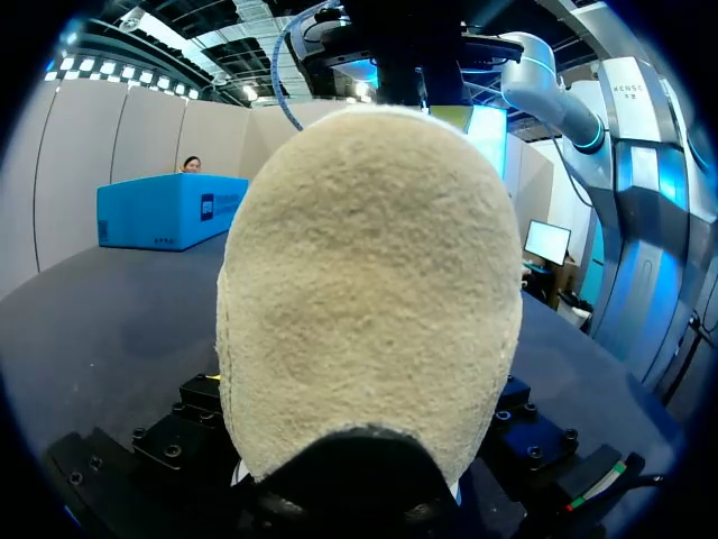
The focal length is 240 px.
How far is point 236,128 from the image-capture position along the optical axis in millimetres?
2068

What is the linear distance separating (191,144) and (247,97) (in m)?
4.664

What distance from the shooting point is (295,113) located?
2.050 metres

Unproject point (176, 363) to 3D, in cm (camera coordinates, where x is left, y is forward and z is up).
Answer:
(12.2, 11.8, -6.0)

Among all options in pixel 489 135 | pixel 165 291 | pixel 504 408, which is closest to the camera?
pixel 504 408

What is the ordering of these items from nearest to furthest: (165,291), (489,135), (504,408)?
(504,408), (165,291), (489,135)

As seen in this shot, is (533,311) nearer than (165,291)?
No

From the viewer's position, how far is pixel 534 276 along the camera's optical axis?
174.5 centimetres

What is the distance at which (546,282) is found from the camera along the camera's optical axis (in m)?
1.792

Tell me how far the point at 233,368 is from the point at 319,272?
0.105 ft

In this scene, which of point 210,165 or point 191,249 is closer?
point 191,249

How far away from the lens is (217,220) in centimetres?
47.0

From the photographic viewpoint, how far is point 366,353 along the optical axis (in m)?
0.044

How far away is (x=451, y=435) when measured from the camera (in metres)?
0.044

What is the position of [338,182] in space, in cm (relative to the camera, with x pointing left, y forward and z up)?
(0.4, 4.4, 1.8)

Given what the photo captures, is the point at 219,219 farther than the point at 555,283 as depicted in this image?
No

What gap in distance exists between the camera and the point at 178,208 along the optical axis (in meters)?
0.313

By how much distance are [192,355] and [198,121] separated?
2.703m

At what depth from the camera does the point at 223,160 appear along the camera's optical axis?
2.117m

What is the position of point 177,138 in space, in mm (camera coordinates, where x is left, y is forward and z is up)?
(1761, 1538, 1341)

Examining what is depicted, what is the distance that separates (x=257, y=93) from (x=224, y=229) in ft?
22.009

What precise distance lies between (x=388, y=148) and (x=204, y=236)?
1.652ft

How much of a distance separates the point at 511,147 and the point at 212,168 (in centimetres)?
316.6
